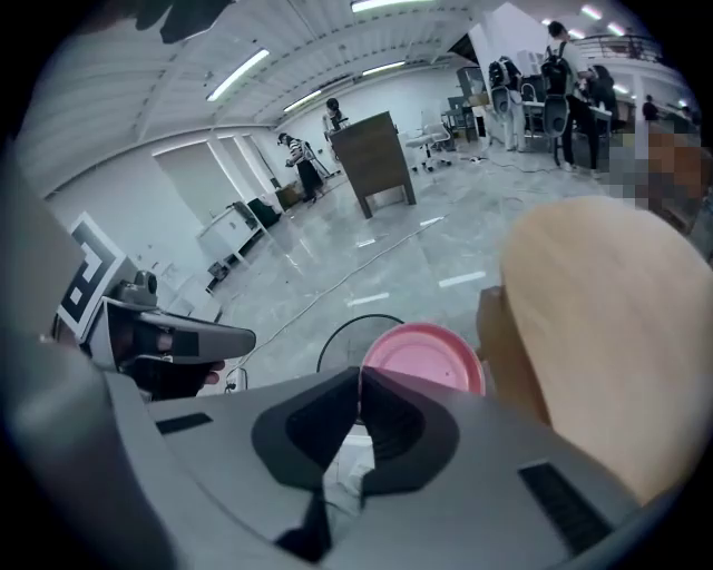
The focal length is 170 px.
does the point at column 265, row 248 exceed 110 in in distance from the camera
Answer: No
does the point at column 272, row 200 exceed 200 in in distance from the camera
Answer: No
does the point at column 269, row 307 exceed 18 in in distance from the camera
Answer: Yes
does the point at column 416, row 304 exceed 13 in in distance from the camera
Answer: Yes
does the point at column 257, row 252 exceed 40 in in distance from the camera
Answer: Yes
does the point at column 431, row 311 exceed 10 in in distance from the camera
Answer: Yes
